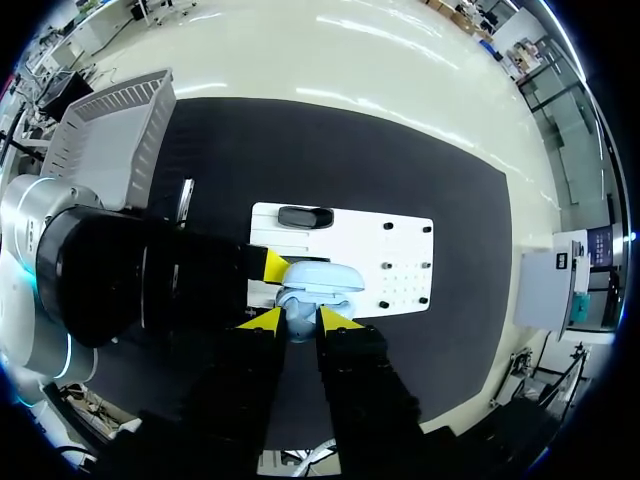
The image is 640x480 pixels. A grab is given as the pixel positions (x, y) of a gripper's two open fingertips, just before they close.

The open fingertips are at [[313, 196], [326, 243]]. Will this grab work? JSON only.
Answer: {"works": true}

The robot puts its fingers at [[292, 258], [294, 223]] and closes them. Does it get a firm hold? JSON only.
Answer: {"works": false, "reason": "finger_hits_object"}

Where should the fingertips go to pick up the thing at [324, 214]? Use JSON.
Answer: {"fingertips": [[302, 236], [304, 202]]}

